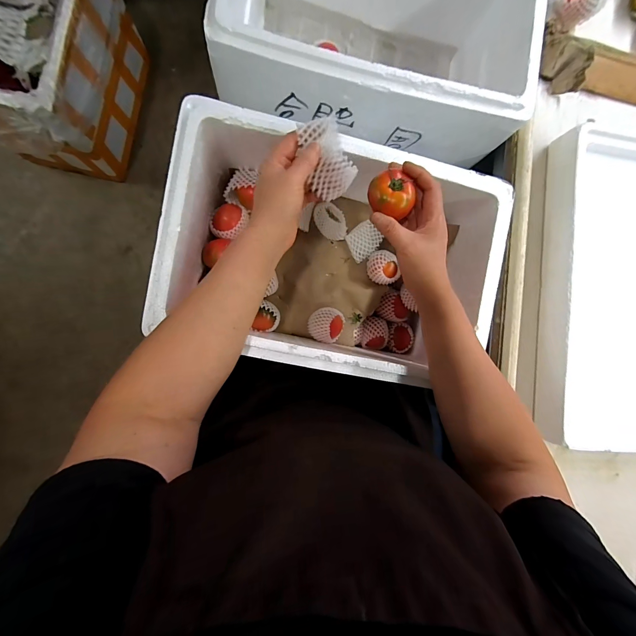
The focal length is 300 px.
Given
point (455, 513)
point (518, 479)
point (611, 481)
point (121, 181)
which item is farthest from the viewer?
point (121, 181)

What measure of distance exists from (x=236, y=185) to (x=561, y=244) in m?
0.49

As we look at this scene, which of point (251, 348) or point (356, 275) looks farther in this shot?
point (356, 275)

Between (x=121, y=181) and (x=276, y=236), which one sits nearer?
(x=276, y=236)

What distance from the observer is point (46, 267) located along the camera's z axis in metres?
1.09

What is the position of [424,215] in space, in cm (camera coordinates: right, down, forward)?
(12.4, -11.9, 35.0)

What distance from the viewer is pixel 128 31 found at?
0.98m

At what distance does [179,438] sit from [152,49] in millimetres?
1494

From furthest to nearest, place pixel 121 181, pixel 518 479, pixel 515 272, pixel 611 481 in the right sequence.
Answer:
1. pixel 121 181
2. pixel 611 481
3. pixel 515 272
4. pixel 518 479

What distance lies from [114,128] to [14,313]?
0.74 m

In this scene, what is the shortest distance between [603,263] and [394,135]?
49.6cm

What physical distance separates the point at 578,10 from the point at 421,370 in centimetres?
59.6

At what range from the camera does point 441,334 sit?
1.185 ft

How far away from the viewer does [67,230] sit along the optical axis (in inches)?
42.26

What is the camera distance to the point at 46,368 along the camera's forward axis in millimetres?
1159

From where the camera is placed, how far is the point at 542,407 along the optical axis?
447mm

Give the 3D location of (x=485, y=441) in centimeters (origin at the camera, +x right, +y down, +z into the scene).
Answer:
(18.8, 13.9, 33.8)

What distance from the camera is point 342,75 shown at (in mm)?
395

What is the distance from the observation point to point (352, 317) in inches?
20.88

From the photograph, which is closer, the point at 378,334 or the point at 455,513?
the point at 455,513

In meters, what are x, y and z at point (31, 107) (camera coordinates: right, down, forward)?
(-0.690, -0.508, 0.727)

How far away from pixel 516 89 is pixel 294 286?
42.4cm

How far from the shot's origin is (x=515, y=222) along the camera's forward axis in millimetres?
460
